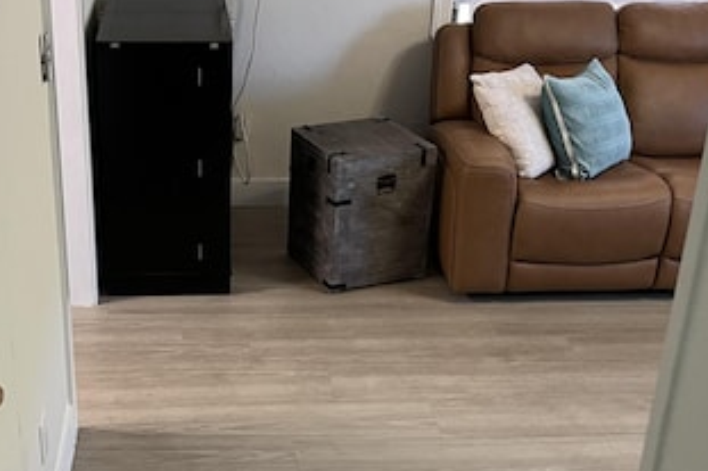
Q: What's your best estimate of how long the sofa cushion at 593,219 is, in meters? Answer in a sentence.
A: Lengthwise, the sofa cushion at 593,219 comes in at around 0.5 m.
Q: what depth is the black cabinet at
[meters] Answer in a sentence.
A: The distance between the lens and the black cabinet is 4.9 m.
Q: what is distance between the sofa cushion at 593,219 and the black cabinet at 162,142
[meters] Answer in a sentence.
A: A straight line from the sofa cushion at 593,219 to the black cabinet at 162,142 would be 1.4 m long.
